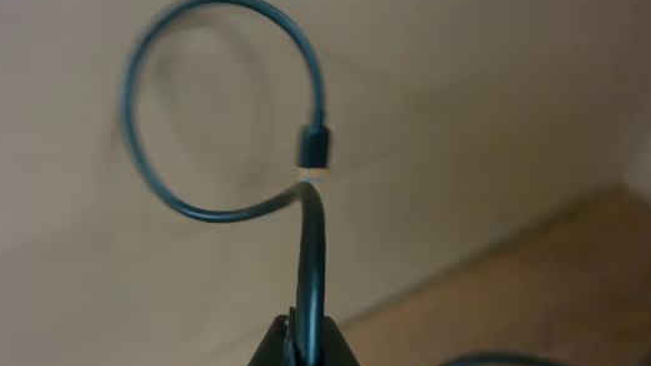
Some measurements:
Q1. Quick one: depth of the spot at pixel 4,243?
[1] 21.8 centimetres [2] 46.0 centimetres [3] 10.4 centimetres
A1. 1

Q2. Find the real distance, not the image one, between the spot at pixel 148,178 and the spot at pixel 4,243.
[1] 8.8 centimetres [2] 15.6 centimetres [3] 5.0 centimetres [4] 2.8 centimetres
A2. 1

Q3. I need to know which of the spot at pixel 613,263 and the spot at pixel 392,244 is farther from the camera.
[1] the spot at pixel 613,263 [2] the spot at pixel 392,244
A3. 1

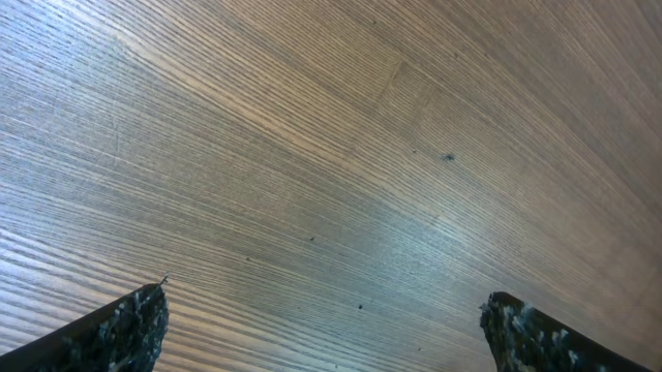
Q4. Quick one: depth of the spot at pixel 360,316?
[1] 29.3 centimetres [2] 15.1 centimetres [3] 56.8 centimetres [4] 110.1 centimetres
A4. 1

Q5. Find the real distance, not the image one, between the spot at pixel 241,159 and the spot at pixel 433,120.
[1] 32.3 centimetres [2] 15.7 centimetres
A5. 2

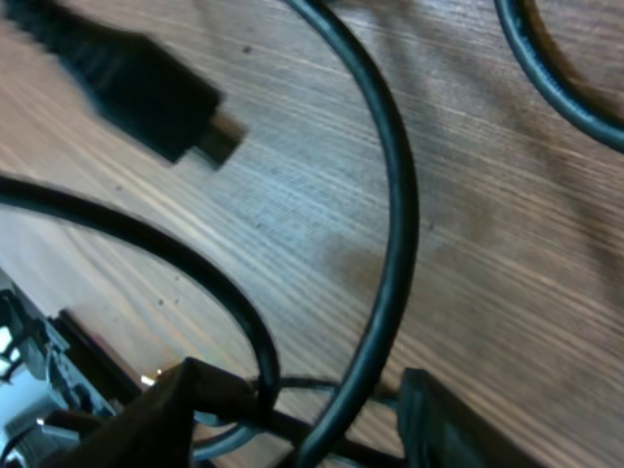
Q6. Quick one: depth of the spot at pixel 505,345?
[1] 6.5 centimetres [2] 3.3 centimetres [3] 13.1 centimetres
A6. 3

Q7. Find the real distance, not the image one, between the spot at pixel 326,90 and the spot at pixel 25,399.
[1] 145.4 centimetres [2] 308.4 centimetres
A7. 2

